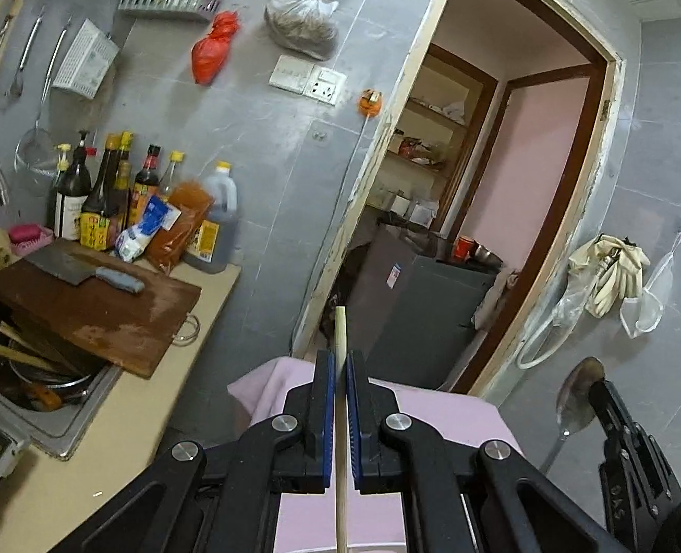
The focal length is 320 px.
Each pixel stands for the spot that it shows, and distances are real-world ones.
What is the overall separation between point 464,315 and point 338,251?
83.6 centimetres

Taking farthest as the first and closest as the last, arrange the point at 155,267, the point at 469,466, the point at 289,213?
the point at 289,213, the point at 155,267, the point at 469,466

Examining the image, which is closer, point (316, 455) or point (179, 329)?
point (316, 455)

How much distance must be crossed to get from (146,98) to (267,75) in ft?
1.064

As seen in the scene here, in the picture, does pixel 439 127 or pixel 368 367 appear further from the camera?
pixel 439 127

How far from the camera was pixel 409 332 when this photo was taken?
4.501 ft

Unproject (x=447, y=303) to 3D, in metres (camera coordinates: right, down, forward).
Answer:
(0.465, 0.118, 1.348)

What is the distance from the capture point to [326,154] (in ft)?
2.415

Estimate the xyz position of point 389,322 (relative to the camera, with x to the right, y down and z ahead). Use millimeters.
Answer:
(206, 196, 1339)

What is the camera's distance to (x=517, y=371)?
3.423 feet

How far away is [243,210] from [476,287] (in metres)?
1.059

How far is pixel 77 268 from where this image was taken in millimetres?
446

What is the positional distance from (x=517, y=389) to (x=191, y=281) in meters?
1.167

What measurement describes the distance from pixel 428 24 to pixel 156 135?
76.0 cm

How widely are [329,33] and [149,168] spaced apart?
524 millimetres

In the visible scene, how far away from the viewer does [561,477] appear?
2.248ft

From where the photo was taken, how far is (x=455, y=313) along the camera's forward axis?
1381 millimetres

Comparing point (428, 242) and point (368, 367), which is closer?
point (368, 367)

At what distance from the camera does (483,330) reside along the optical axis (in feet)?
4.514

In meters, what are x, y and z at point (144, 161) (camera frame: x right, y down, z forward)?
(-0.501, -0.295, 0.676)

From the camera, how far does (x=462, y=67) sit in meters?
1.712

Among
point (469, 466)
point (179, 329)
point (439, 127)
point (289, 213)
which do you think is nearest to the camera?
point (469, 466)

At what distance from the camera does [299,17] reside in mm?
519
